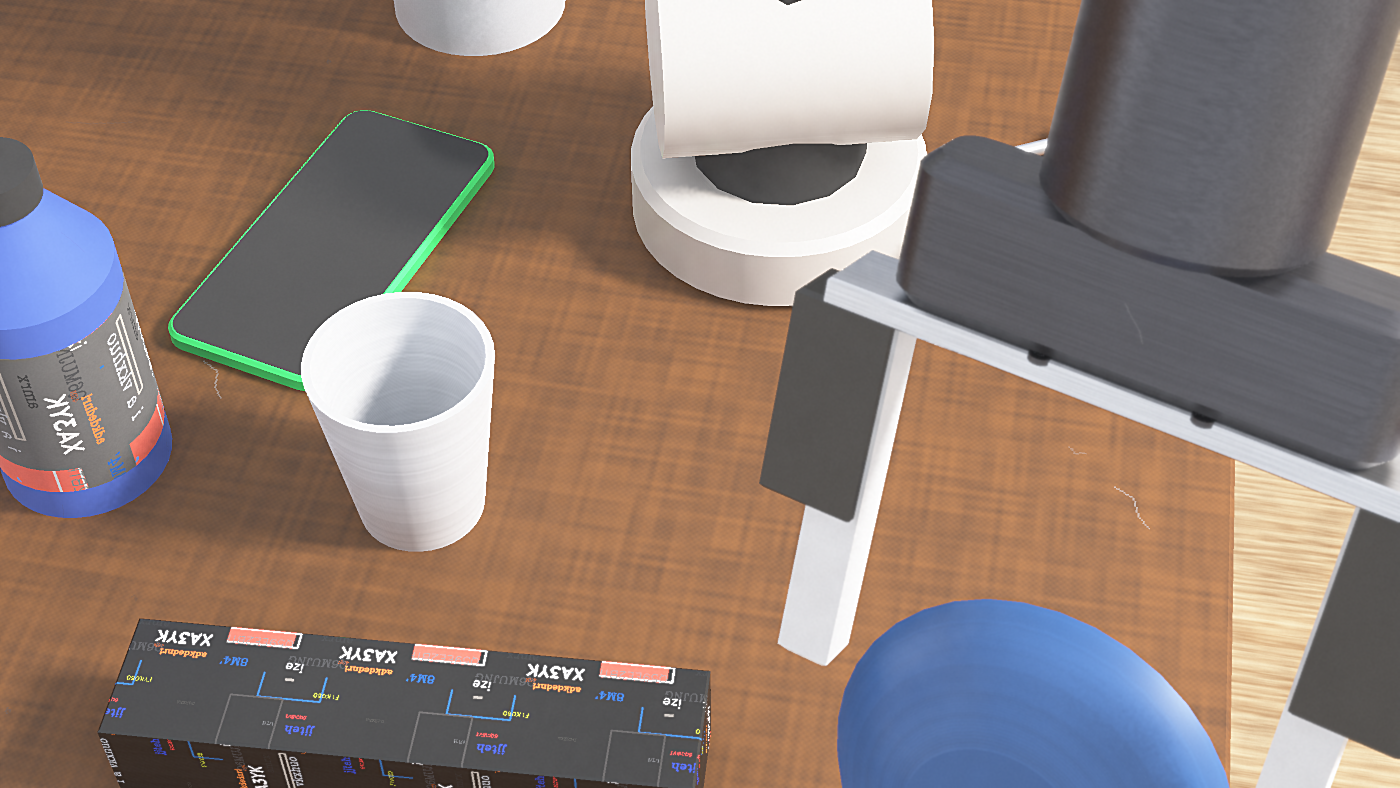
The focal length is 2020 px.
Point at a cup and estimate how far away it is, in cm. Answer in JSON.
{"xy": [403, 384], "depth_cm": 73.2}
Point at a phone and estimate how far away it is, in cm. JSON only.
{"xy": [331, 242], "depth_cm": 82.6}
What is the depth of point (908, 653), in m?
0.45
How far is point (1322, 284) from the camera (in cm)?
36.6
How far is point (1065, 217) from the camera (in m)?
0.37
